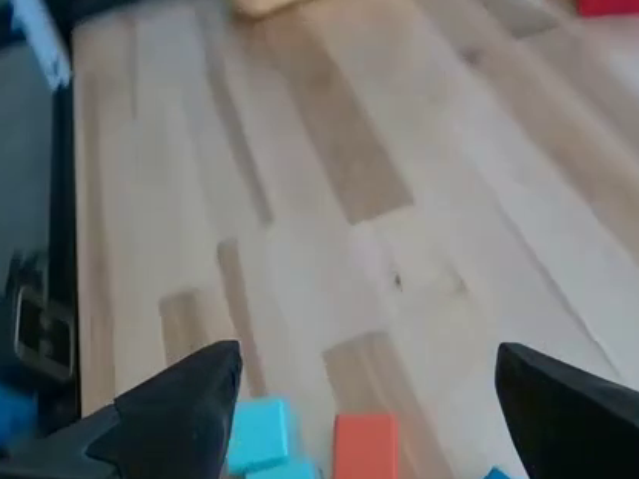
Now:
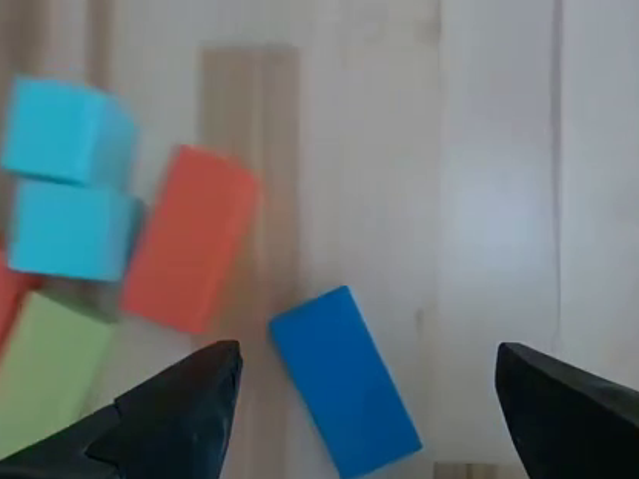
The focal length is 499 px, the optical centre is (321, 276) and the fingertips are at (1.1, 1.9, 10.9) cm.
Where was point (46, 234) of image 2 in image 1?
out of view
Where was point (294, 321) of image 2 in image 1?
out of view
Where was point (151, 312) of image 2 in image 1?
out of view
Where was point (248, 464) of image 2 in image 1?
out of view
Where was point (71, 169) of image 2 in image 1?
[279, 450]
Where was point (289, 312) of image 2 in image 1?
out of view
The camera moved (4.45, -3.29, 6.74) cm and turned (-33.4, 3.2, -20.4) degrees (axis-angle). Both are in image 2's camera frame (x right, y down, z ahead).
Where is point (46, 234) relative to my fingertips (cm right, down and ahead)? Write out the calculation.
In image 1: out of view, so can't triangulate
Depth: about 15.5 cm
Right of the camera = (x - centre x) * depth / focal length = (46 - 321) * 15.5 / 499 = -8.5 cm
Down from the camera = (y - centre y) * depth / focal length = (234 - 276) * 15.5 / 499 = -1.3 cm
From the fingertips = (right, down, depth) - fingertips = (-8.5, -1.3, 15.5) - (1.1, 1.9, 10.9) = (-9.6, -3.2, 4.6) cm
Between the fingers? no
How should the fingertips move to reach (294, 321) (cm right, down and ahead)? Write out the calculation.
In image 1: out of view, so can't triangulate
Depth: about 16.8 cm
Right of the camera = (x - centre x) * depth / focal length = (294 - 321) * 16.8 / 499 = -0.9 cm
Down from the camera = (y - centre y) * depth / focal length = (321 - 276) * 16.8 / 499 = 1.5 cm
From the fingertips = (right, down, depth) - fingertips = (-0.9, 1.5, 16.8) - (1.1, 1.9, 10.9) = (-2.0, -0.4, 5.9) cm
Between the fingers? no
